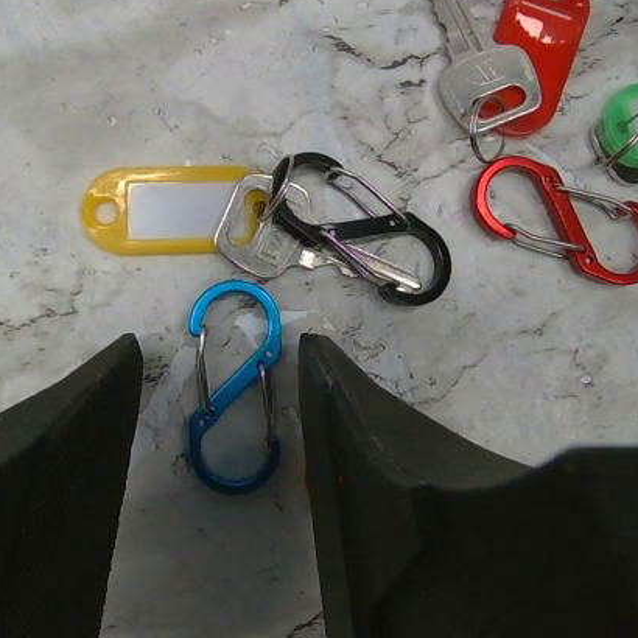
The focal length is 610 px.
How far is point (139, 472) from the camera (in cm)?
15.0
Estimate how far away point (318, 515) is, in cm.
12.8
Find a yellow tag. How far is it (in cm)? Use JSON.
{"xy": [154, 209], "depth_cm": 15.5}
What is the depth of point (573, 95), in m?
0.164
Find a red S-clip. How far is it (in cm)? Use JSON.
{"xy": [567, 220], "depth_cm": 15.4}
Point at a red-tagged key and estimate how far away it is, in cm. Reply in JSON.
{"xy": [532, 24], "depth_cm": 16.2}
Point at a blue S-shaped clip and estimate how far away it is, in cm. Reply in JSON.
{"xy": [237, 386], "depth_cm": 15.1}
